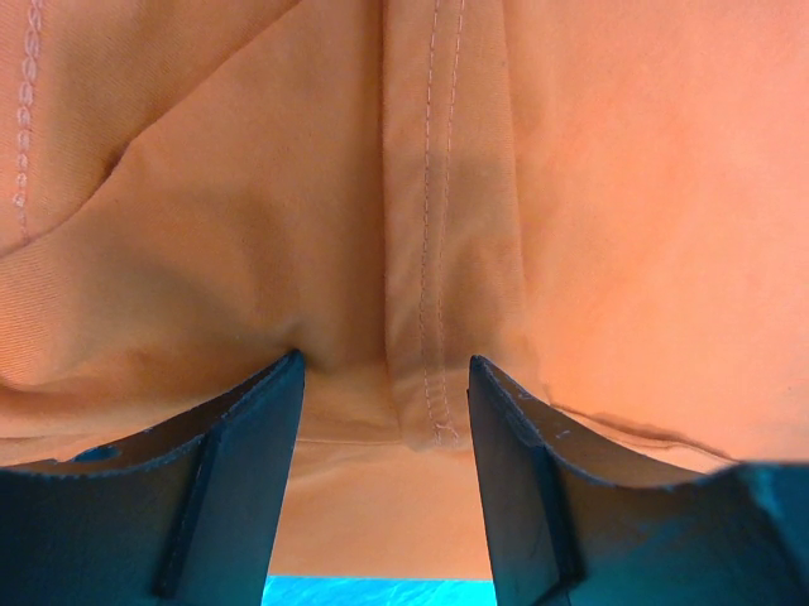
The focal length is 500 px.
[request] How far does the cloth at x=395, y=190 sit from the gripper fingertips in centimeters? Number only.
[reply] 5.2
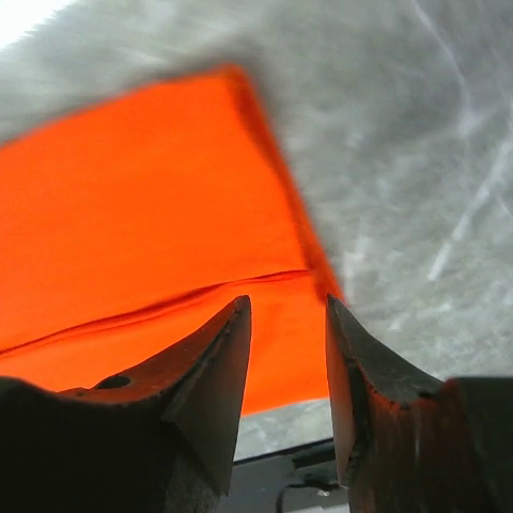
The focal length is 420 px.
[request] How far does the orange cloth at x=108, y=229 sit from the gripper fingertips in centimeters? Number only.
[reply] 9.9
